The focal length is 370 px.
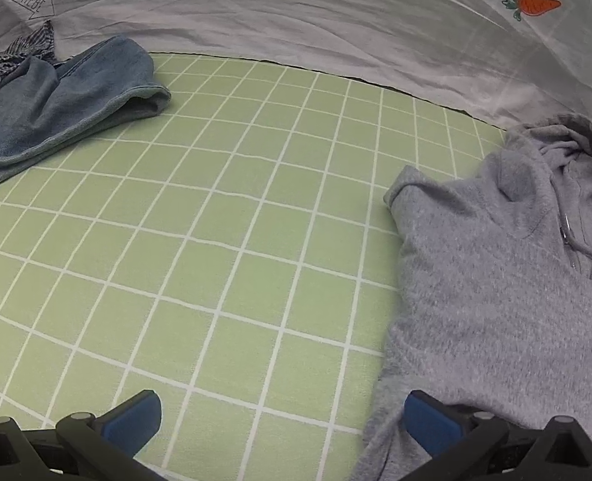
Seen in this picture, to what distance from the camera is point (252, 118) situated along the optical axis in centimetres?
33.5

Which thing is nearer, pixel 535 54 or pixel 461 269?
pixel 461 269

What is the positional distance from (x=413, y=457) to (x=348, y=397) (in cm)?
4.8

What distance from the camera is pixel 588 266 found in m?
0.244

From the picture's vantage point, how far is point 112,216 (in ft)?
0.811

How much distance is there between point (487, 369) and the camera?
0.178 meters

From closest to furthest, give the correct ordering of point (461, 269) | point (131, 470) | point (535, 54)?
point (131, 470) → point (461, 269) → point (535, 54)

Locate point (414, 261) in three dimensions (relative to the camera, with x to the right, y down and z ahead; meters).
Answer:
(0.070, 0.011, 0.212)

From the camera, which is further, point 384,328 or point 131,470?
point 384,328

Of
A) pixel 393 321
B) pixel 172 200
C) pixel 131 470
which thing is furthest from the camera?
pixel 172 200

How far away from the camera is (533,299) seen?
216 mm

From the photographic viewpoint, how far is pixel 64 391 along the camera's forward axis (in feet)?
0.543

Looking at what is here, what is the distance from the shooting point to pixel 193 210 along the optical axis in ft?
0.837

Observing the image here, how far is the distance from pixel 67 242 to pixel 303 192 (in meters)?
0.177

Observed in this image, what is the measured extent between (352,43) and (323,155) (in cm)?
21.8

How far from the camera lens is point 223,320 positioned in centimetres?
20.4

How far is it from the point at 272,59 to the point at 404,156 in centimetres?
21.8

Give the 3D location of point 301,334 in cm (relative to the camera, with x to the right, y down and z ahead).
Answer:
(0.3, 5.3, 20.4)

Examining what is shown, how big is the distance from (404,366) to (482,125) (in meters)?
0.348

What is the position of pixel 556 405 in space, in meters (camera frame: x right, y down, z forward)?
(0.161, 0.090, 0.167)

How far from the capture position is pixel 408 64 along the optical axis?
41.7 cm

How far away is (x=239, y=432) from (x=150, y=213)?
0.536ft

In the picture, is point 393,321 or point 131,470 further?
point 393,321
